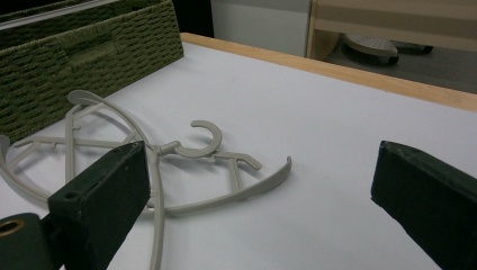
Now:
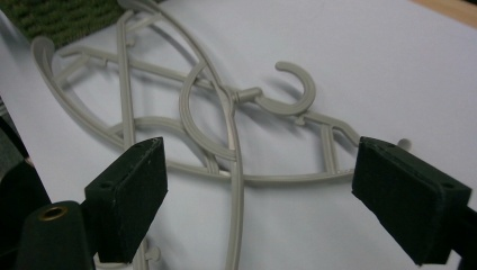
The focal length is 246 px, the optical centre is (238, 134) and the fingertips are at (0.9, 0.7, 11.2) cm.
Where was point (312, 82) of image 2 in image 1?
[218, 130]
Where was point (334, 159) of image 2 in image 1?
[239, 181]
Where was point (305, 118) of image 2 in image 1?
[216, 157]
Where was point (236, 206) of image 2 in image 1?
[156, 234]
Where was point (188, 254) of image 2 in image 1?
out of view
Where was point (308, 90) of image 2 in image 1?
[216, 136]
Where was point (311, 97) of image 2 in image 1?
[218, 140]
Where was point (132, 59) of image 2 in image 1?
[78, 138]
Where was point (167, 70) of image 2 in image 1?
[107, 142]
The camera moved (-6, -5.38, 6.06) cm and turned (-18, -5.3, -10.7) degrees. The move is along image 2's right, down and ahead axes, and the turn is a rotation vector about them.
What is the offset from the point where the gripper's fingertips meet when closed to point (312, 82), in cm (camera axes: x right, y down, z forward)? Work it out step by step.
Match in image 1: (218, 130)
Lens distortion: small
Without the rotation = (218, 130) rotated by (18, 5.3, 10.7) degrees = (249, 48)
Shift in x = 249 − 312 = -63 px
Pixels from centre = 249 − 238 = 11 px
Depth = (focal length × move right − pixels from centre × move ahead) ÷ shift = (246 × (-6) − 11 × 6.06) ÷ (-63) = (-1476 − 66.66) ÷ (-63) = -1542.66 ÷ (-63) = 24.5 cm
Right of the camera = (x − centre x) × depth ÷ focal length = (312 − 238) × 24.5 ÷ 246 = 7.4 cm
Down from the camera = (y − centre y) × depth ÷ focal length = (82 − 134) × 24.5 ÷ 246 = -5.2 cm
From the fingertips = (right, down, depth) − fingertips = (7.4, -5.2, 24.5) − (0.9, 0.7, 11.2) = (6.5, -5.9, 13.3) cm
Is that point where the fingertips would close? no
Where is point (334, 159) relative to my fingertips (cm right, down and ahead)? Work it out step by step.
Match in image 1: (239, 181)
Lens distortion: small
Without the rotation = (239, 181) rotated by (18, 5.3, 10.7) degrees = (260, 105)
Shift in x = 260 − 334 = -74 px
Pixels from centre = 260 − 238 = 22 px
Depth = (focal length × move right − pixels from centre × move ahead) ÷ shift = (246 × (-6) − 22 × 6.06) ÷ (-74) = (-1476 − 133.32) ÷ (-74) = -1609.32 ÷ (-74) = 21.7 cm
Right of the camera = (x − centre x) × depth ÷ focal length = (334 − 238) × 21.7 ÷ 246 = 8.5 cm
Down from the camera = (y − centre y) × depth ÷ focal length = (159 − 134) × 21.7 ÷ 246 = 2.2 cm
From the fingertips = (right, down, depth) − fingertips = (8.5, 2.2, 21.7) − (0.9, 0.7, 11.2) = (7.6, 1.5, 10.5) cm
Is that point where the fingertips would close? no
